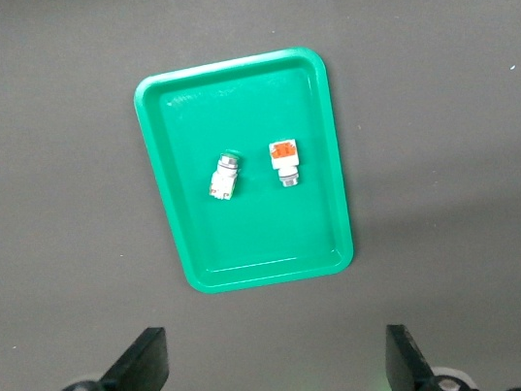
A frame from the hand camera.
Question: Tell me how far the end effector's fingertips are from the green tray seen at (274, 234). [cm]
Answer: approx 43.1 cm

